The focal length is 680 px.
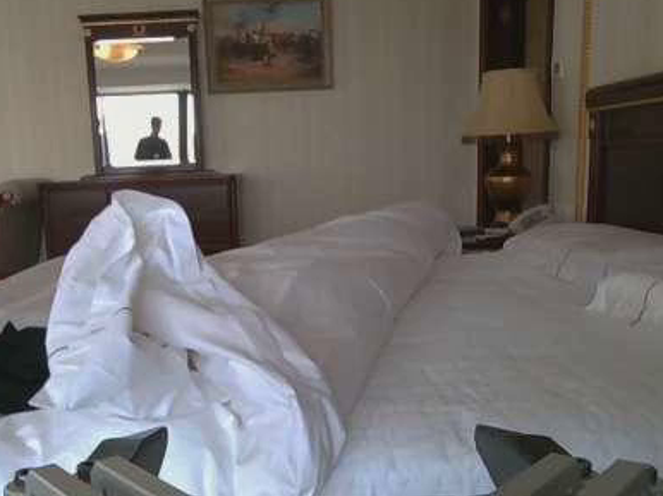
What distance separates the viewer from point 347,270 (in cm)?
140.8

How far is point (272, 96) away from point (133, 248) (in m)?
3.43

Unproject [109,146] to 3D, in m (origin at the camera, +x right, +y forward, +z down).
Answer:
(-1.436, 4.325, -0.652)

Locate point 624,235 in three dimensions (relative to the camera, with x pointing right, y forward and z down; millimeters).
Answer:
(939, 2247, -36)

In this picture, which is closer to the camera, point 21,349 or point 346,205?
point 21,349

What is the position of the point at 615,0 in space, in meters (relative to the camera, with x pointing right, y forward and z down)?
(1.075, 2.692, -0.936)

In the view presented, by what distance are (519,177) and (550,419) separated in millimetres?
2333

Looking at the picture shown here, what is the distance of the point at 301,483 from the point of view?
2.726 ft

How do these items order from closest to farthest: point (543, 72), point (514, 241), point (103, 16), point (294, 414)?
point (294, 414) → point (514, 241) → point (543, 72) → point (103, 16)

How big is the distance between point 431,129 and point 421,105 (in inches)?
6.64

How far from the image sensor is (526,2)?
3820 millimetres

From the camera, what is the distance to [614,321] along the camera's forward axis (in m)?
1.56

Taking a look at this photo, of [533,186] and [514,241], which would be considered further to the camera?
[533,186]

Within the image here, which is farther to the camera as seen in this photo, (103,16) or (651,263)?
(103,16)

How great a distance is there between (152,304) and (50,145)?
3729mm

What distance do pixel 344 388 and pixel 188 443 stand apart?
263mm

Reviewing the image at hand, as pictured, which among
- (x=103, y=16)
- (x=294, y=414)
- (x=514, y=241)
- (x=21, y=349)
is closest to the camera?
(x=294, y=414)

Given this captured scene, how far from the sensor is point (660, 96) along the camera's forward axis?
229.5 cm

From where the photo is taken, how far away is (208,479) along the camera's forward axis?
84.2 cm

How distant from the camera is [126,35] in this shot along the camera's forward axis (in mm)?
4235

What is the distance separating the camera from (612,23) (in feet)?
8.94

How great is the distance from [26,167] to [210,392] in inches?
155.13

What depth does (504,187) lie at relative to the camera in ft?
10.58
